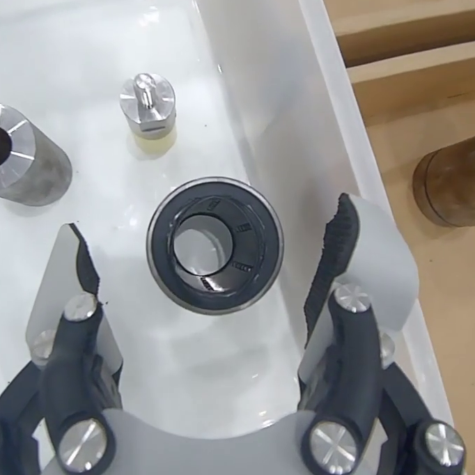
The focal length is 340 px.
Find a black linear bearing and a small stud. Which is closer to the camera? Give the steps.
Black linear bearing: at (179, 274), depth ≈ 12.3 cm
Small stud: at (146, 106), depth ≈ 14.9 cm
Comparison: 12.3 < 14.9
Closer: black linear bearing
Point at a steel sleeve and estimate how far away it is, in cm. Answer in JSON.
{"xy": [7, 162], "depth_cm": 13.6}
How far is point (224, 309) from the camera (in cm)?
12.3
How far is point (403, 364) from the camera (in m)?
0.103
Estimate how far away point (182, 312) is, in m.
0.192
